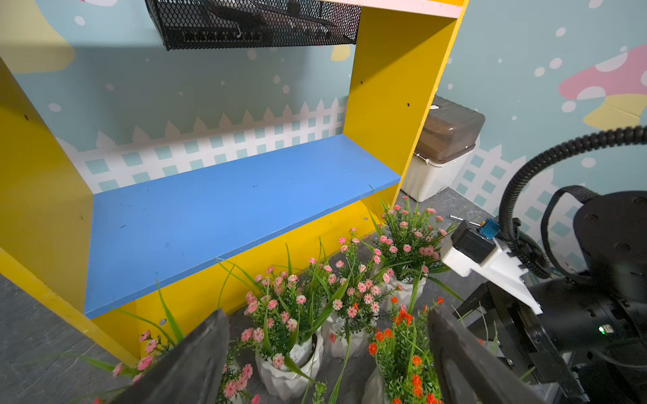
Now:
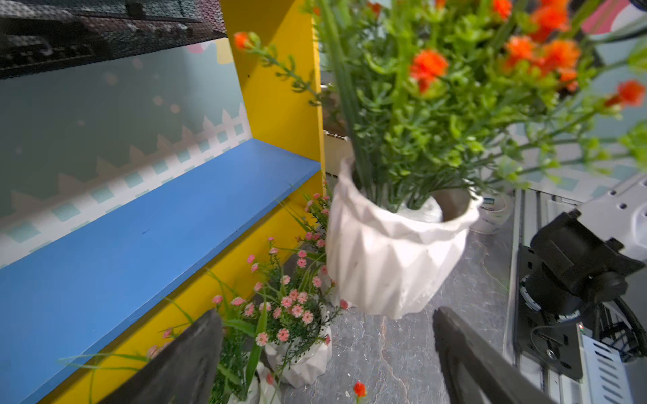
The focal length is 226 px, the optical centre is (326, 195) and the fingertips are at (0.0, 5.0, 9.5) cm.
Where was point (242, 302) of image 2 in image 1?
[329, 270]
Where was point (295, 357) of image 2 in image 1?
[350, 331]
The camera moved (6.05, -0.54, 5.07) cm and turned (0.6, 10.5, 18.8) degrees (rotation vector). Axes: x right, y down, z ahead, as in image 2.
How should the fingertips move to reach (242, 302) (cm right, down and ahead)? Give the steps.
Same point in image 1: (329, 270)
Lens distortion: small
Without the rotation = (329, 270) rotated by (-0.6, -10.5, -18.8) degrees = (313, 275)
Parallax in x = 313 - 242 = 71 px
Pixels from centre = 313 - 326 = -13 px
Depth = (focal length * move right - pixels from centre * move ahead) / parallax = (226 * 6.05 - (-13) * 5.07) / 71 = (1367.3 - (-65.91)) / 71 = 1433.21 / 71 = 20.2 cm
Right of the camera ≈ -7.6 cm
Down from the camera ≈ 9.0 cm
From the fingertips = (right, down, depth) - fingertips = (-7.6, 9.0, 20.2) - (0.0, 5.0, 9.5) = (-7.6, 4.0, 10.7) cm
Between the fingers? no
